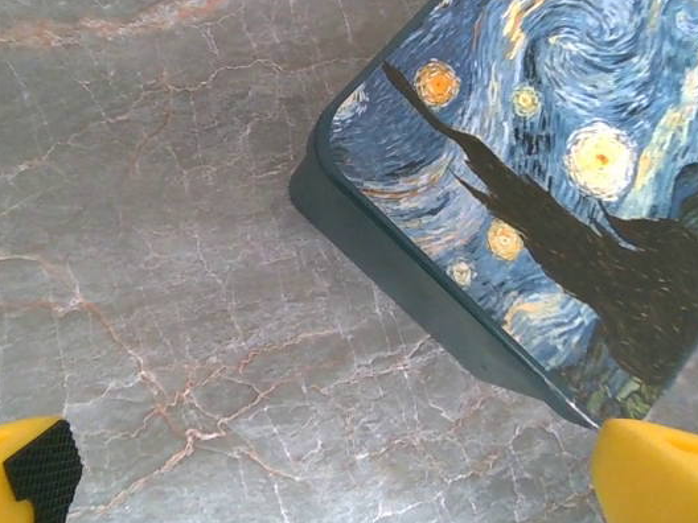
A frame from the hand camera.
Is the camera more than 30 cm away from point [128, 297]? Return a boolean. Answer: false
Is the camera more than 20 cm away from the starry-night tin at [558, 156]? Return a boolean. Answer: false
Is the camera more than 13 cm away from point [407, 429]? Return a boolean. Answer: true
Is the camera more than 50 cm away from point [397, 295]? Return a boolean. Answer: false
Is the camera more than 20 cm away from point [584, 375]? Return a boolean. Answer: false
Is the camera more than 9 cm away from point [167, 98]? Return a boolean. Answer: true
